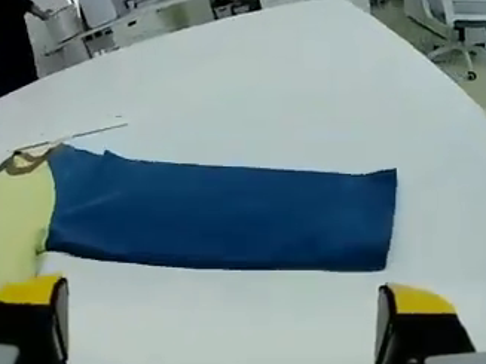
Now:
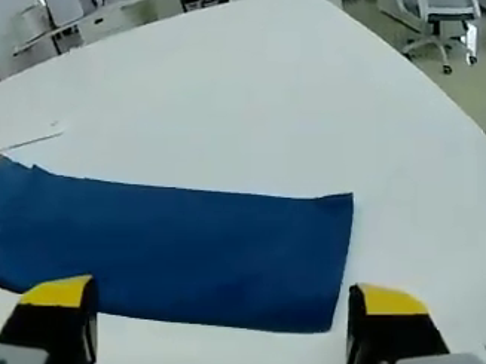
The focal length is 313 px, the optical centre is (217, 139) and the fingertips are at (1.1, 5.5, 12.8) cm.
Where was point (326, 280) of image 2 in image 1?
[377, 234]
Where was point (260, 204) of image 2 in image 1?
[316, 178]
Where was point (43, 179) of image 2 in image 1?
[115, 163]
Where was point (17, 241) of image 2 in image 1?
[93, 217]
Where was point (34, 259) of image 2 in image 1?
[113, 231]
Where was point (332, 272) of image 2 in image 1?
[382, 229]
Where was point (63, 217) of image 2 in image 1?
[137, 195]
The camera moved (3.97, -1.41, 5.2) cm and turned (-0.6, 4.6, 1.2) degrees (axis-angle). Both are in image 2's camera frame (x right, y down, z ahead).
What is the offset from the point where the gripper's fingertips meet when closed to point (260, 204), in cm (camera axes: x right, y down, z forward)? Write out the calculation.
Same point in image 1: (316, 178)
Lens distortion: too large to triangulate
Depth ~ 20.0 cm
Right of the camera = (x - centre x) * depth / focal length = (260 - 217) * 20.0 / 313 = 2.7 cm
Down from the camera = (y - centre y) * depth / focal length = (204 - 139) * 20.0 / 313 = 4.2 cm
Offset = (right, down, depth) - fingertips = (2.7, 4.2, 20.0) - (1.1, 5.5, 12.8) = (1.6, -1.3, 7.2) cm
Between the fingers? no
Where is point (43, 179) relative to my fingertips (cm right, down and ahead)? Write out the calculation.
Same point in image 1: (115, 163)
Lens distortion: too large to triangulate
Depth ~ 29.5 cm
Right of the camera ~ -18.5 cm
Down from the camera ~ 4.2 cm
Offset = (right, down, depth) - fingertips = (-18.5, 4.2, 29.5) - (1.1, 5.5, 12.8) = (-19.6, -1.3, 16.7) cm
Between the fingers? no
